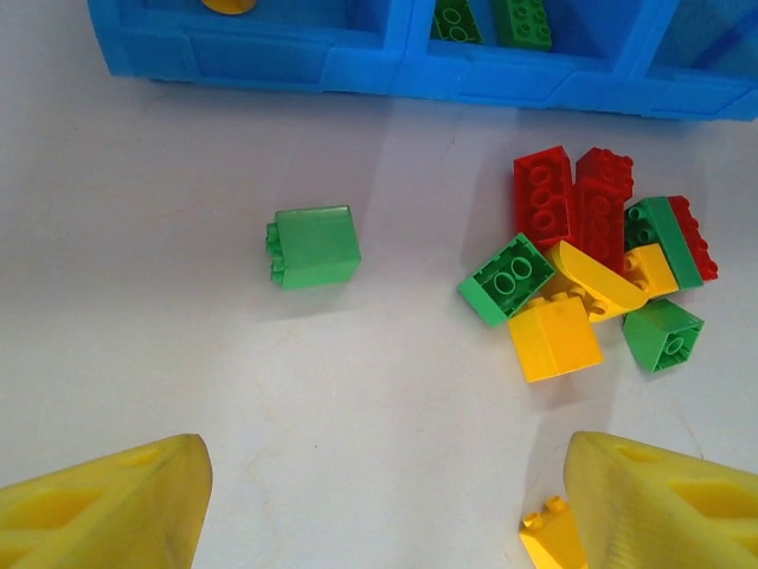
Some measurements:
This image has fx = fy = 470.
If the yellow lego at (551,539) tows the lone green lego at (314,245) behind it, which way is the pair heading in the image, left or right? right
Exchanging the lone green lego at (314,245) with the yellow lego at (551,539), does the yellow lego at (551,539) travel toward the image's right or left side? left
